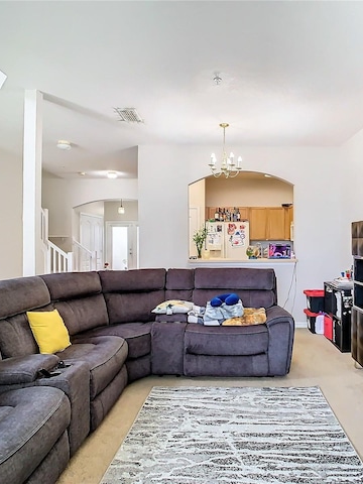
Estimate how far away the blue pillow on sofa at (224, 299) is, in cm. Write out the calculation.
Endpoints: (209, 302), (240, 299)
Real size: about 32.9 cm
Apparent size = sqrt((240 - 209)^2 + (302 - 299)^2) = 31 px
Focal length: about 350 px
Distance = focal length * real size / apparent size = 350 * 32.9 / 31 = 371.5 cm
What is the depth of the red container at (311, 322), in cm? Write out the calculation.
Endpoints: (305, 308), (315, 333)
Real size: about 41.3 cm
Apparent size = sqrt((315 - 305)^2 + (333 - 308)^2) = 27 px
Distance = focal length * real size / apparent size = 350 * 41.3 / 27 = 535.4 cm
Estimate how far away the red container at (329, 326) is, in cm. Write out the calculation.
Endpoints: (328, 314), (328, 339)
Real size: about 34.2 cm
Apparent size = 339 - 314 = 25 px
Distance = focal length * real size / apparent size = 350 * 34.2 / 25 = 478.8 cm
